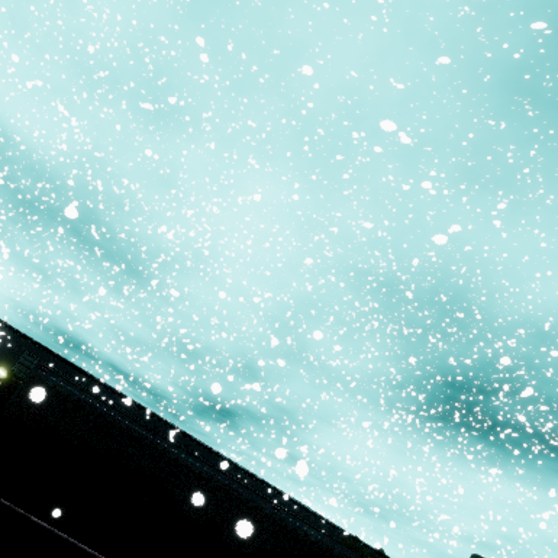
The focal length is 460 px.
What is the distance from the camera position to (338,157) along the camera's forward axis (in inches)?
464

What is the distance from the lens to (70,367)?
25394 mm

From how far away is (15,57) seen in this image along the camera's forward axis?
22.8 feet

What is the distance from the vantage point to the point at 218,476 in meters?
7.99

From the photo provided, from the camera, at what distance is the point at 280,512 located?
822cm

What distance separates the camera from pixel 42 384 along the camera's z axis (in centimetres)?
729

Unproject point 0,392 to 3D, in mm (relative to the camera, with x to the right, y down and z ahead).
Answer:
(-5495, 2238, 8298)

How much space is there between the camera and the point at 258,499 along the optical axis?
26.7ft

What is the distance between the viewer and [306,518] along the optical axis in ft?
93.6

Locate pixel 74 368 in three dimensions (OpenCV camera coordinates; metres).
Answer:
(-12.05, 5.31, 25.42)

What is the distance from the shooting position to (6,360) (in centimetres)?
2394
